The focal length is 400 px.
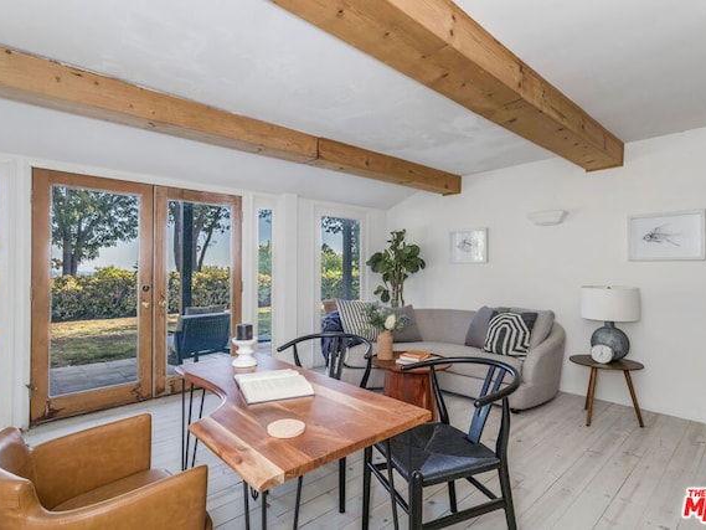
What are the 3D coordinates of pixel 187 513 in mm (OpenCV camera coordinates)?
(-483, 725, 1150)

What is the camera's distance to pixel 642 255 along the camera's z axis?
11.8ft

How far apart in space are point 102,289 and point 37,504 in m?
2.87

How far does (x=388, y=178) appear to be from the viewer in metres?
4.21

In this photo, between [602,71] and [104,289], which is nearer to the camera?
[602,71]

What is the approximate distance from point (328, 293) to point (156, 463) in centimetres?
302

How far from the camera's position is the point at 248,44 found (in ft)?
6.58

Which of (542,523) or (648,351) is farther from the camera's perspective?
(648,351)

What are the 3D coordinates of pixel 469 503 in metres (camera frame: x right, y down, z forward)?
(0.62, 1.27, 2.13)

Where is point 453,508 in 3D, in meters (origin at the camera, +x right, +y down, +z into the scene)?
(0.51, 1.25, 2.05)

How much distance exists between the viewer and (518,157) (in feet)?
13.7

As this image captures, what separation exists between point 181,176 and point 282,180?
106cm

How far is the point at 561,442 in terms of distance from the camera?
2.92 meters

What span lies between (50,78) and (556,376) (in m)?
4.51

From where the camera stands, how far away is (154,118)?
2511 mm

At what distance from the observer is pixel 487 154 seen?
160 inches

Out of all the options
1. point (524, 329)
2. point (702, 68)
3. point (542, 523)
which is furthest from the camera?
point (524, 329)

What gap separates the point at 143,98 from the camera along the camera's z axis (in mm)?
2469

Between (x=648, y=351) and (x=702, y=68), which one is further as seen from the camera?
(x=648, y=351)

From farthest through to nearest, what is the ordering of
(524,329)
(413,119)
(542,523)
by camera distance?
(524,329) → (413,119) → (542,523)

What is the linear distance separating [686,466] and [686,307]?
4.59ft

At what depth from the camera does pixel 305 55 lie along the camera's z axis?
213 cm

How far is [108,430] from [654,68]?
11.0 ft
